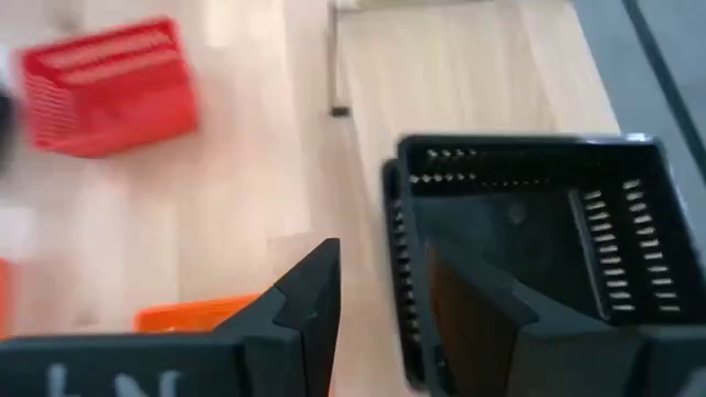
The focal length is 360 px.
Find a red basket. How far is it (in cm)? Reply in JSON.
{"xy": [111, 99], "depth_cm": 40.7}
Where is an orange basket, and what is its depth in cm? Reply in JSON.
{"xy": [194, 315], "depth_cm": 33.0}
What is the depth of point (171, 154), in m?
0.395
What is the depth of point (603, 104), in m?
0.432
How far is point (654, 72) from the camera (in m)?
1.453
